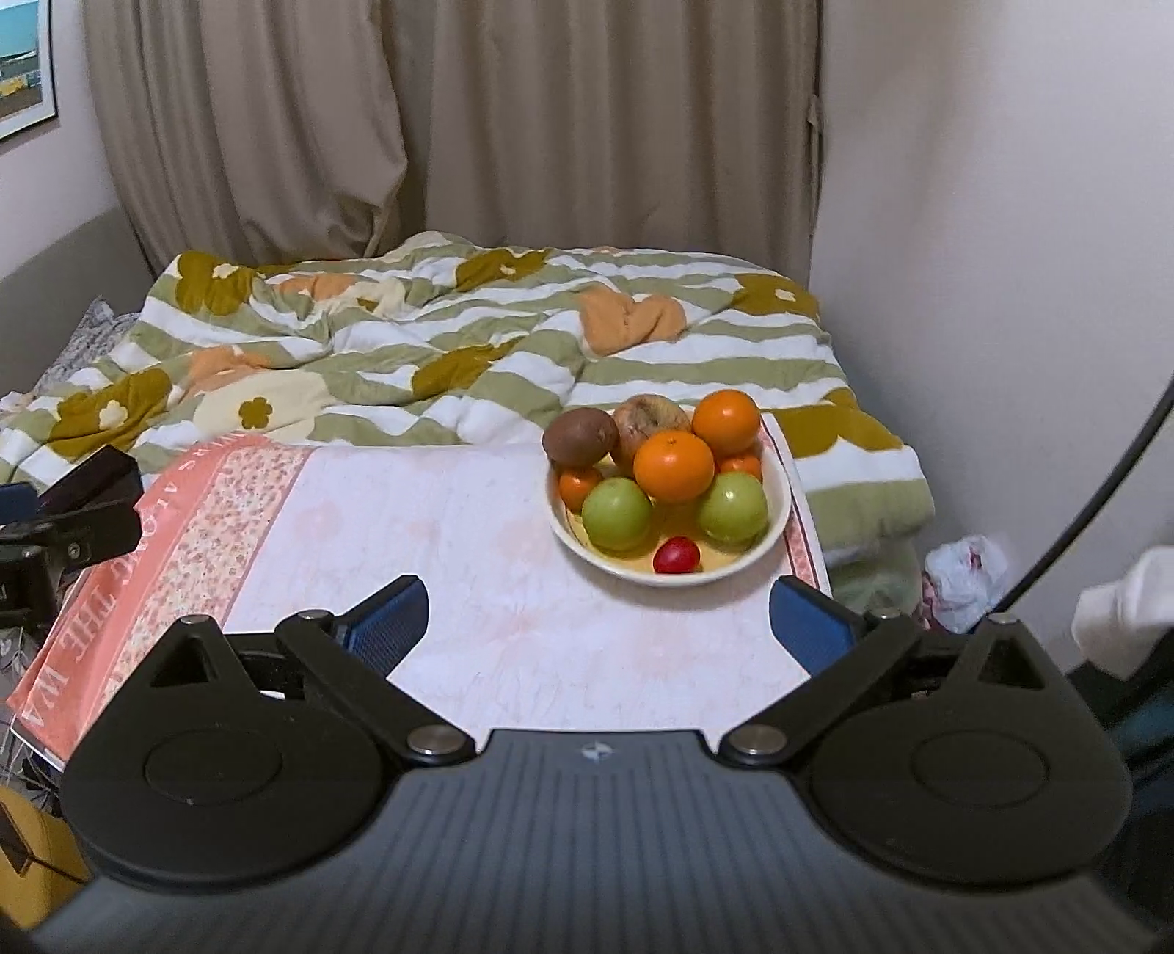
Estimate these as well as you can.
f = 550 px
**Compared with 8.3 centimetres, is the large orange at pixel 674,461 narrower?**
yes

**Could you work out how the small red fruit at pixel 679,555 must move to reach the large orange at pixel 674,461, in terms of the camera's left/right, up/down and forward/back? [centimetres] A rough figure will do.**
left by 0, up by 7 and forward by 0

**In the camera's frame, what displacement brings the brownish fruit at pixel 580,435 to where the small red fruit at pixel 679,555 is? Give left/right, up/down and forward/back. [centimetres] A rough figure will do.**
right by 7, down by 9 and back by 4

**Estimate the width of the brownish fruit at pixel 580,435: is it below 2.9 centimetres?**
no

